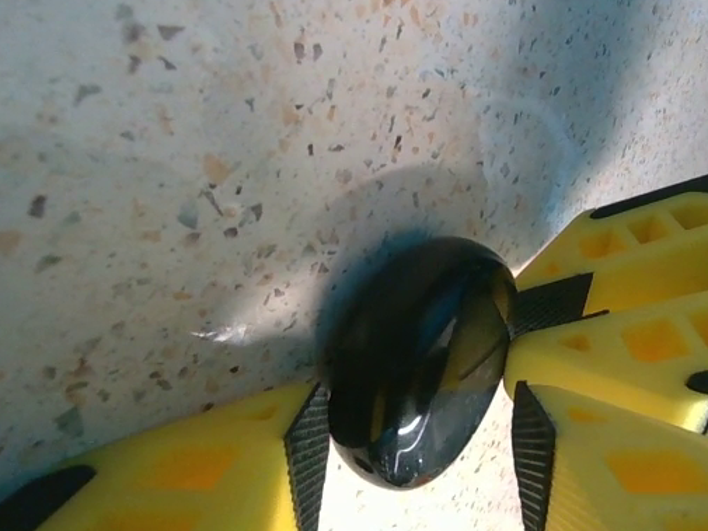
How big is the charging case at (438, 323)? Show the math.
True span: about 4.4 cm
Edge pixels: (355, 458), (486, 248)
Span in the image = sqrt((486 - 355)^2 + (458 - 248)^2) = 248 px
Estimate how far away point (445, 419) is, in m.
0.099
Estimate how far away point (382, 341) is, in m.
0.087
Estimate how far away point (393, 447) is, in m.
0.089
